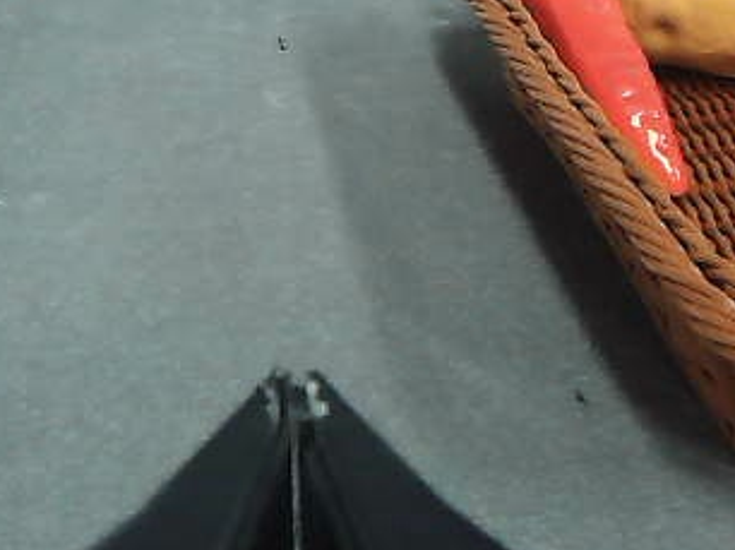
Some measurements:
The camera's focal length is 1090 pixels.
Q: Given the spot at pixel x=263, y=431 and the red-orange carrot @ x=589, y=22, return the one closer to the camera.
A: The spot at pixel x=263, y=431.
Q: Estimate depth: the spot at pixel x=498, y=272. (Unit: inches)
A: 13.8 inches.
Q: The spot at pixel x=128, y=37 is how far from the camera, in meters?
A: 0.499 meters.
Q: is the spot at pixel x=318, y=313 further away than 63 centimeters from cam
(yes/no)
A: No.
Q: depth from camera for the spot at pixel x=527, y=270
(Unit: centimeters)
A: 35.1 centimeters.
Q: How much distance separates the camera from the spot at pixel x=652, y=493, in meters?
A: 0.278 meters.
